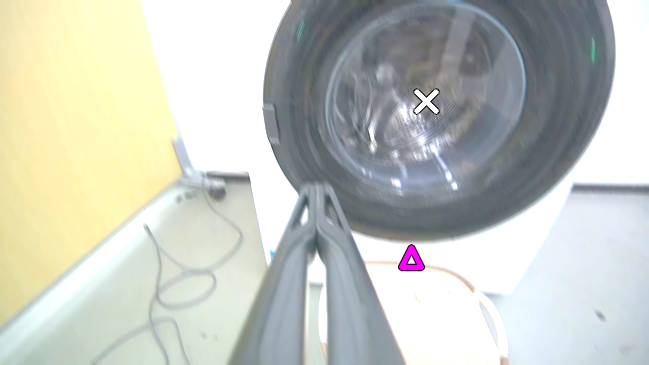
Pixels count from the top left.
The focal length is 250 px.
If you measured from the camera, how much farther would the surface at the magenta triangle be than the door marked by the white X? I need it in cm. about 12.3 cm
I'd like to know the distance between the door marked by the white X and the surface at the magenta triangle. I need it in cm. about 34.0 cm
